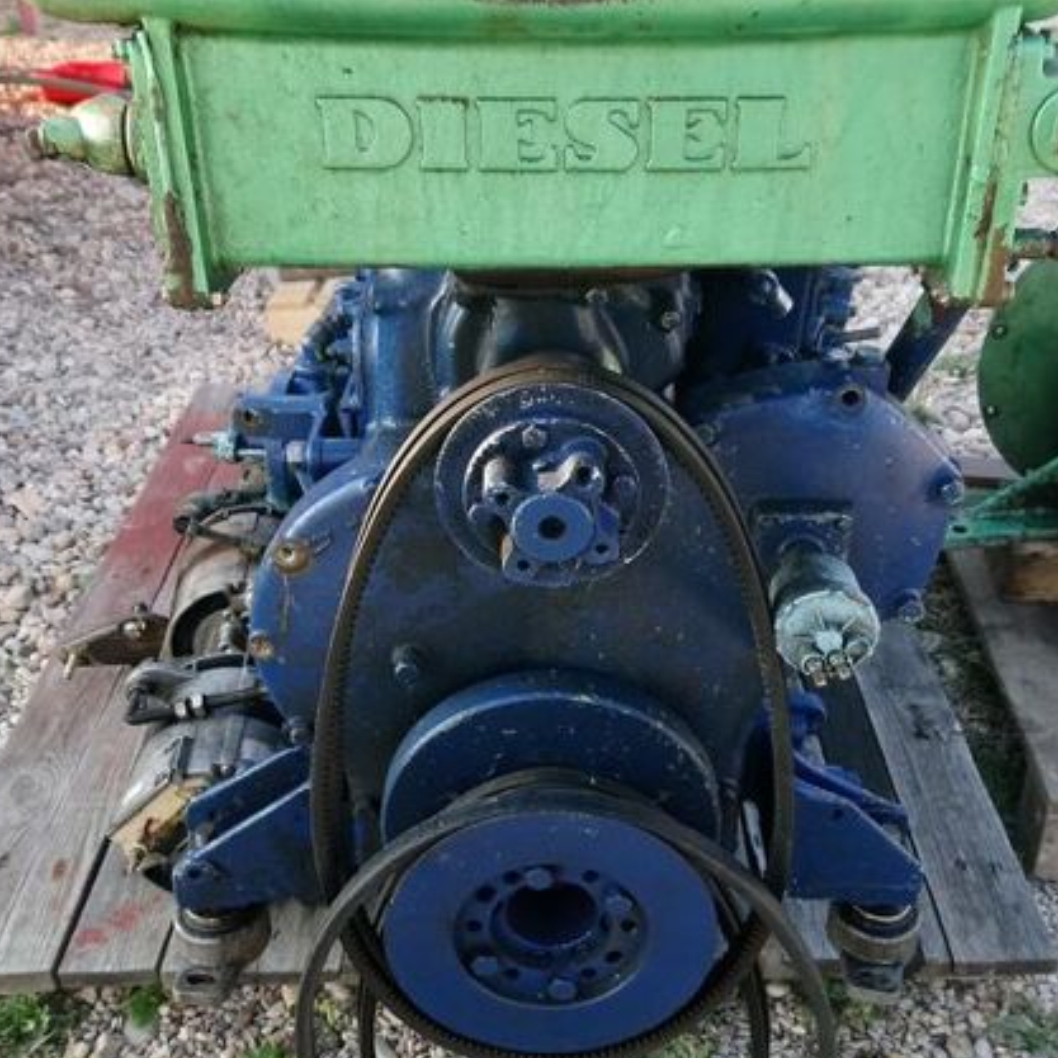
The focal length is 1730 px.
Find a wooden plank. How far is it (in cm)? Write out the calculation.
Pixel: (952, 818)
Opposite edges: (884, 630), (1013, 970)
Span in the image = sqrt((1013 - 884)^2 + (970 - 630)^2) = 364 px
Physical span ≈ 38.5 cm
Depth = focal length * physical span / span in the image = 1730 * 38.5 / 364 = 183.0 cm
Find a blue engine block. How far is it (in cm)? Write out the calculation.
Pixel: (549, 627)
Opposite edges: (199, 924), (907, 338)
Span in the image = sqrt((907 - 199)^2 + (924 - 338)^2) = 919 px
Physical span ≈ 74.5 cm
Depth = focal length * physical span / span in the image = 1730 * 74.5 / 919 = 140.2 cm
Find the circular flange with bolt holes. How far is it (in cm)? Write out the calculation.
Pixel: (551, 929)
Opposite edges: (384, 932), (719, 929)
Span in the image = sqrt((719 - 384)^2 + (932 - 929)^2) = 335 px
Physical span ≈ 27.1 cm
Depth = focal length * physical span / span in the image = 1730 * 27.1 / 335 = 139.9 cm
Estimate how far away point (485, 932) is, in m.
1.39
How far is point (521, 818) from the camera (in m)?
1.29
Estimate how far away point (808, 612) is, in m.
1.32
